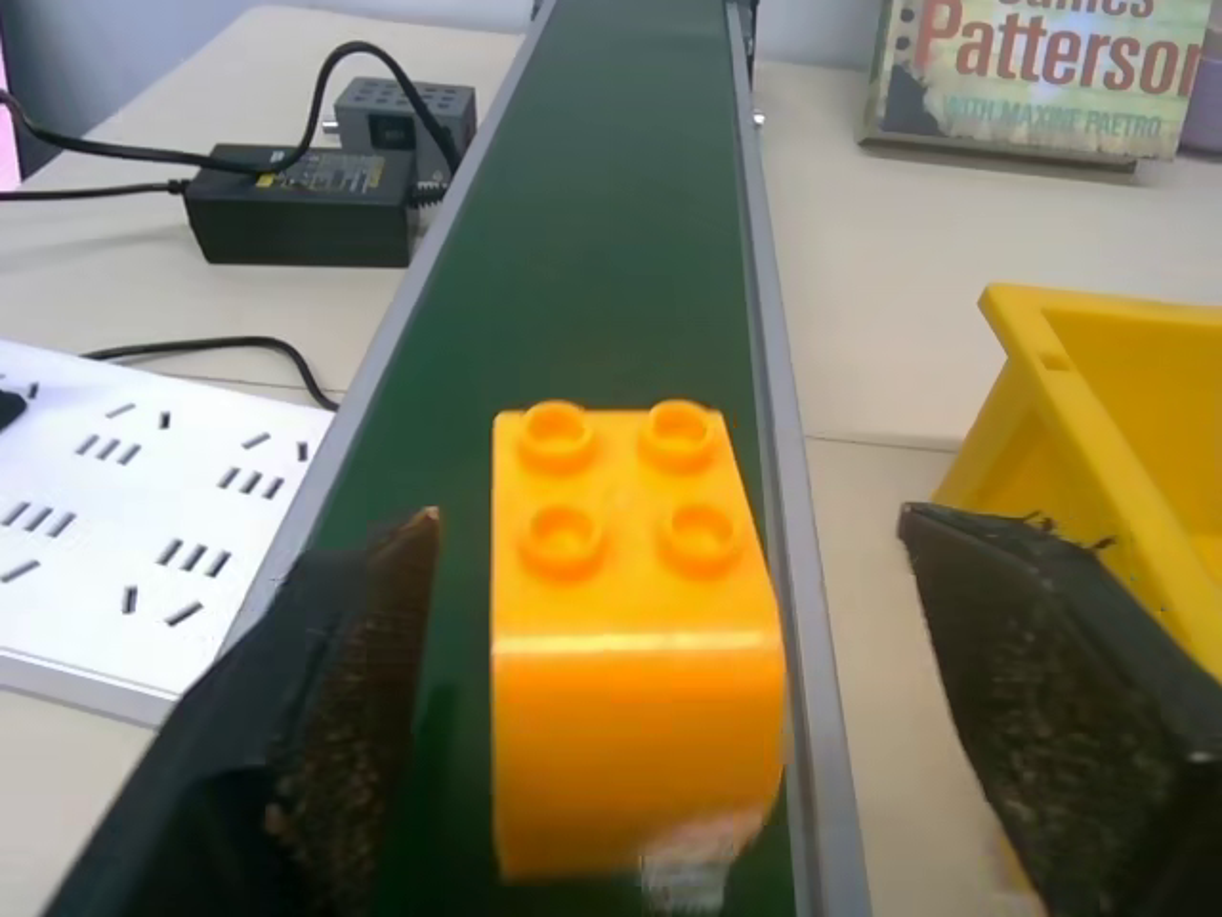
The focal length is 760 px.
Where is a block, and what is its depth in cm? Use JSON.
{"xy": [629, 623], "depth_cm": 7.9}
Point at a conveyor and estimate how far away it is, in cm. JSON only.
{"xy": [575, 247], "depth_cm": 20.7}
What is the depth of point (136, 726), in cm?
17.4
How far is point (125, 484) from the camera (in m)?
0.20
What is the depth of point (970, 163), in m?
0.45
